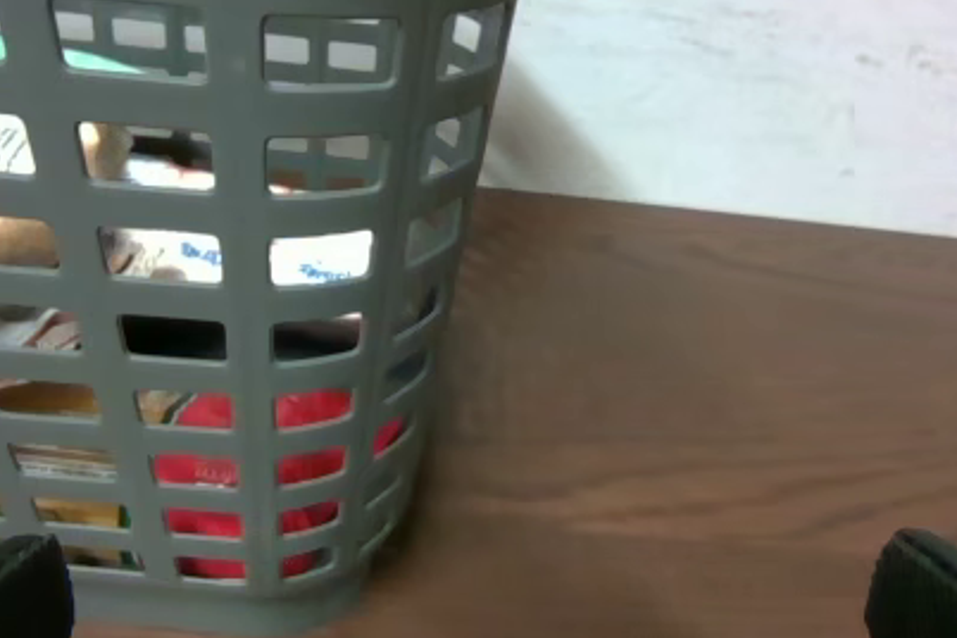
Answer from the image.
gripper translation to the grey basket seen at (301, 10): 29 millimetres to the left, 64 millimetres up, 70 millimetres forward.
